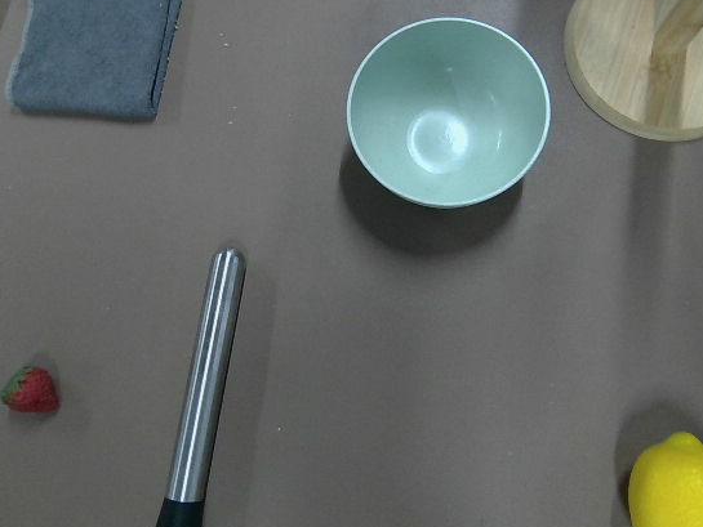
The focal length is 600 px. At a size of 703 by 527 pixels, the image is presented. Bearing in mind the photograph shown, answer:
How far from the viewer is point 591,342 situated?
41.0 centimetres

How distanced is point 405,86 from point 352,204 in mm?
94

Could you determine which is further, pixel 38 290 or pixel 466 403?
pixel 38 290

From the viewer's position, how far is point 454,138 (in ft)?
1.439

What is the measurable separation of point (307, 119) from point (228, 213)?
95mm

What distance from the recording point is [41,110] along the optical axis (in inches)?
18.94

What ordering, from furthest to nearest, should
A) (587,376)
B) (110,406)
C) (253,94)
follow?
(253,94)
(110,406)
(587,376)

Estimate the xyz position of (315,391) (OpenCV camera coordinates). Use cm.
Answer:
(-2.5, 9.0, 42.3)

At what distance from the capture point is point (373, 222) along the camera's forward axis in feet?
1.444

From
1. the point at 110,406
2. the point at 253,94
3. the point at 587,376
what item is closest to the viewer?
the point at 587,376

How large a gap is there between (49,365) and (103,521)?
0.387ft

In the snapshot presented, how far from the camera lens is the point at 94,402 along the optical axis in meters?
0.436

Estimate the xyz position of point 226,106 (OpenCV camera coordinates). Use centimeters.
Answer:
(-9.8, -12.4, 46.8)

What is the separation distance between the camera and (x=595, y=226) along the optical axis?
0.424 metres

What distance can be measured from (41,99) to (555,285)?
16.43 inches

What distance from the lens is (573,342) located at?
41.1 cm

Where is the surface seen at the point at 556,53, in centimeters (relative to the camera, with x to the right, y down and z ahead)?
(15.7, -16.1, 45.0)

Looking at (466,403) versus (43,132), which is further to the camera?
(43,132)

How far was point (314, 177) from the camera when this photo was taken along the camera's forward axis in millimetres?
451

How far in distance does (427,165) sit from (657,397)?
8.81 inches

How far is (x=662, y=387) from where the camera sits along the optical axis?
40.1cm

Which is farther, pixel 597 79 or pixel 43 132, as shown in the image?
pixel 43 132

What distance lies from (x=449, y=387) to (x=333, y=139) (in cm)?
20.2
